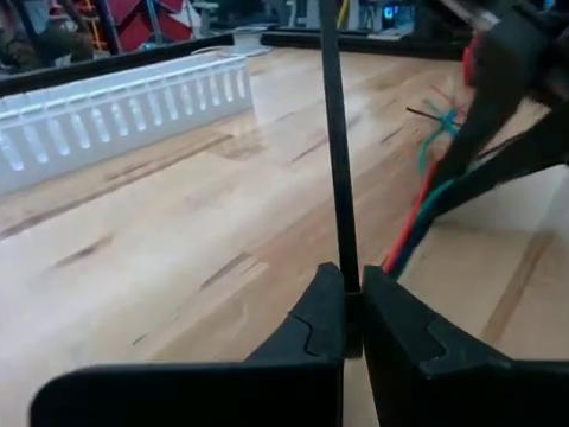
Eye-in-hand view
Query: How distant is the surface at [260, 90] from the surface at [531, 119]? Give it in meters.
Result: 0.273 m
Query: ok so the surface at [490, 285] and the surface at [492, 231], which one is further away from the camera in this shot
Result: the surface at [492, 231]
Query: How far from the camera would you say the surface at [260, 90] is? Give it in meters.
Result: 0.434 m
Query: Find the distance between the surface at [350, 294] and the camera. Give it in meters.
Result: 0.091 m
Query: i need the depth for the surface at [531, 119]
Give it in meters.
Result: 0.297 m
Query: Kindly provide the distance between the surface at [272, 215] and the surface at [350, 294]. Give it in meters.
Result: 0.124 m
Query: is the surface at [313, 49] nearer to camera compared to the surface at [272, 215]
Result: no
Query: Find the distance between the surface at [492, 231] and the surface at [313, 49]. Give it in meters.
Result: 0.524 m
